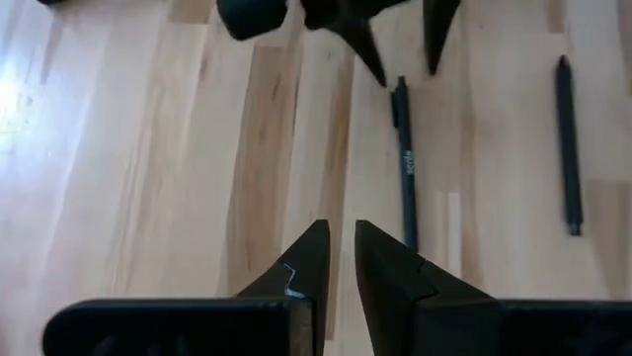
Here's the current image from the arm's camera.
Prompt: Relative to the camera, is the spot at pixel (103, 107) farther off than the spot at pixel (392, 304)?
Response: Yes

Prompt: For this photo, is the spot at pixel (31, 63) or the spot at pixel (396, 234) closer to the camera?
Response: spot at pixel (396, 234)

Prompt: How far is the spot at pixel (75, 155) from me, looking through this camera in inches?
Response: 10.2

Prompt: i need the depth for the spot at pixel (86, 189)
Give it in inches.
Response: 10.0

